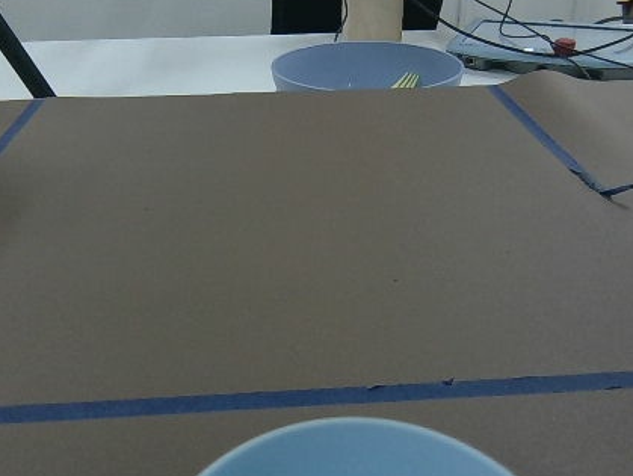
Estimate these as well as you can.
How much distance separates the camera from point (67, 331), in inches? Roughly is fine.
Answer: 12 inches
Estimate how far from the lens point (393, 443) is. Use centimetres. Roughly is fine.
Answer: 17 centimetres
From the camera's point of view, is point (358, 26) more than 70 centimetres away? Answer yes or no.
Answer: yes
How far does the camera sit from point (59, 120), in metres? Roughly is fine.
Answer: 0.56 metres
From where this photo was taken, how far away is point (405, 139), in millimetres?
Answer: 519 millimetres
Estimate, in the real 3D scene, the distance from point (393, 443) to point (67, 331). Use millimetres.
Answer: 197 millimetres
